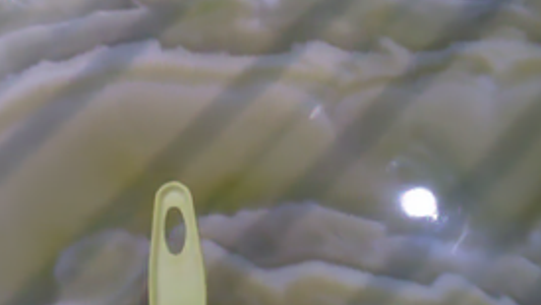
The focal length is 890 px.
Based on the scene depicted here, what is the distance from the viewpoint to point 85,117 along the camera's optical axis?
298mm

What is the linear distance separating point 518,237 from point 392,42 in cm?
8.0

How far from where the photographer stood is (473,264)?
0.995 ft

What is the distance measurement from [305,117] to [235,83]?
0.027m

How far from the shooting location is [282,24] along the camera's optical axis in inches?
12.51

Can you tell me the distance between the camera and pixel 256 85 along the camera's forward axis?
1.017 feet

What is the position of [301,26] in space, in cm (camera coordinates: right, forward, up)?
(1.1, 31.9, 4.5)

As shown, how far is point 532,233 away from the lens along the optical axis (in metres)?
0.309

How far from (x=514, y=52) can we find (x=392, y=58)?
0.044 m

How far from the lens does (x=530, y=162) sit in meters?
0.316

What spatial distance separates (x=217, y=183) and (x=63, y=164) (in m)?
0.052

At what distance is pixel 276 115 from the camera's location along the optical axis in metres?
0.308

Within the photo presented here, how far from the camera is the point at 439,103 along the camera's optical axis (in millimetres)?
318

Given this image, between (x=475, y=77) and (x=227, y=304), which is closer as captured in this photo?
(x=227, y=304)

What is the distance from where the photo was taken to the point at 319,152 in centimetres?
30.7

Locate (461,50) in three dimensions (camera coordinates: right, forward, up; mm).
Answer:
(68, 325, 36)

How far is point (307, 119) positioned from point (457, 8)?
70mm

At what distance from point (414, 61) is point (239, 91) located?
64mm

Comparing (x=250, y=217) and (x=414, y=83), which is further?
(x=414, y=83)

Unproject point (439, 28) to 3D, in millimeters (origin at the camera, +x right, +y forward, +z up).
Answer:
(60, 326, 44)
